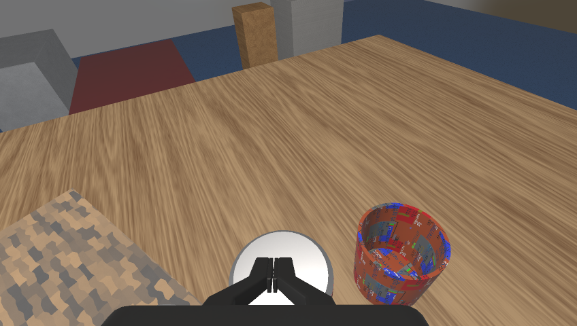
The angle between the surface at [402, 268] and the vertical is 90 deg.
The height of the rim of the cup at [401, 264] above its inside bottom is 7.4 centimetres.
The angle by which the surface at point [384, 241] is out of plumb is 3 deg.
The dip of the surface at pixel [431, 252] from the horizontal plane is 87 deg.
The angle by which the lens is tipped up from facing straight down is 48 deg.
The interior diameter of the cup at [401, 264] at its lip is 7.1 centimetres.
